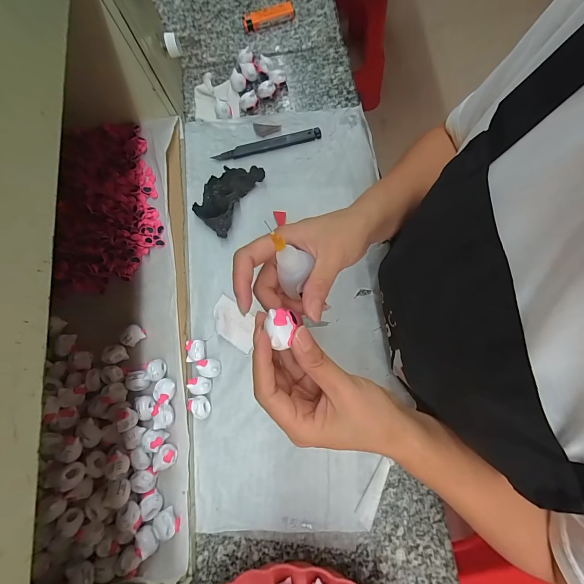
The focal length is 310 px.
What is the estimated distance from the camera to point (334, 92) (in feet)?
1.471

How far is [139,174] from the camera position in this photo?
409 millimetres

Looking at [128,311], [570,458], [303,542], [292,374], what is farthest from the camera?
[128,311]

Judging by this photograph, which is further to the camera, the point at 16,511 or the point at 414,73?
the point at 414,73

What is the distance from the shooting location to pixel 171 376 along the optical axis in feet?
1.157

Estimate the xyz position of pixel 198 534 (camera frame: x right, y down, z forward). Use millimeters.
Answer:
(-100, 259, 335)

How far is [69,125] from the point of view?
419mm

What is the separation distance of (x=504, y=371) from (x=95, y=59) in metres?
0.506

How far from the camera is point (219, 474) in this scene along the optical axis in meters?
0.342

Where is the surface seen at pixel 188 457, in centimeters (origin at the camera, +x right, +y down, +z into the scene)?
(-11.1, 17.7, 33.6)

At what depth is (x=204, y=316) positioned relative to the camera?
0.387 meters

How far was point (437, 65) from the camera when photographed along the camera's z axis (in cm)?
141.9

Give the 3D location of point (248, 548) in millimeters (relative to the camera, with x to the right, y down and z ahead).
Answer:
(-46, 269, 329)

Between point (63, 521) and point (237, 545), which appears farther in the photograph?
point (237, 545)

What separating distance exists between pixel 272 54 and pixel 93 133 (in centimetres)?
28.1

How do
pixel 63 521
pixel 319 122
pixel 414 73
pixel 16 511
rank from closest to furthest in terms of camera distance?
pixel 16 511 < pixel 63 521 < pixel 319 122 < pixel 414 73

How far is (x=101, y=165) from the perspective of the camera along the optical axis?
16.30 inches

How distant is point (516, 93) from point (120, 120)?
18.05 inches

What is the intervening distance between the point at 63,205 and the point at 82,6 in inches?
8.26

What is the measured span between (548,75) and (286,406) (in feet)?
0.788

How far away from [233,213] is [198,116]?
0.166m

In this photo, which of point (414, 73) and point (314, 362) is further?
point (414, 73)

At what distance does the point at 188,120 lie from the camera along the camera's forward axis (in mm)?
450
